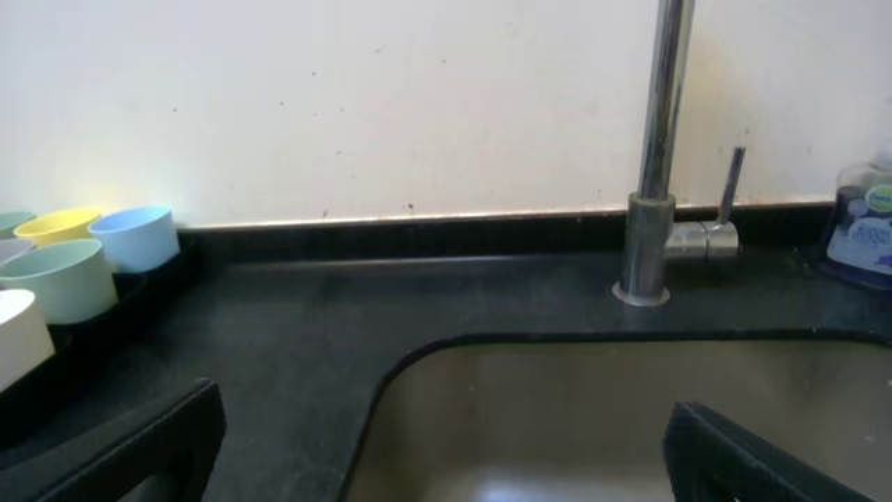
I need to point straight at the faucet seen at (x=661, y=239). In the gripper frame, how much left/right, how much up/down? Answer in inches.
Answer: In the gripper frame, pointing the fingers straight at the faucet seen at (x=661, y=239) calls for a shift of 7.1 inches right and 3.7 inches down.
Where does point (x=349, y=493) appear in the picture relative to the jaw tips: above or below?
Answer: In the picture, point (x=349, y=493) is below the jaw tips.
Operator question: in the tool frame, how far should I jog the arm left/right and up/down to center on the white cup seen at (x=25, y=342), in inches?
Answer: Move the gripper 12.1 inches left and 5.3 inches down.
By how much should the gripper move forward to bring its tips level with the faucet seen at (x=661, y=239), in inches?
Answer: Looks like 11.1 inches.
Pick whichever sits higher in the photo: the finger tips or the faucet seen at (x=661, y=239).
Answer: In the photo, the faucet seen at (x=661, y=239) appears higher than the finger tips.
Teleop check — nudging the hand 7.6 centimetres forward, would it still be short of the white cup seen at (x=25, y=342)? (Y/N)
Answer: Y
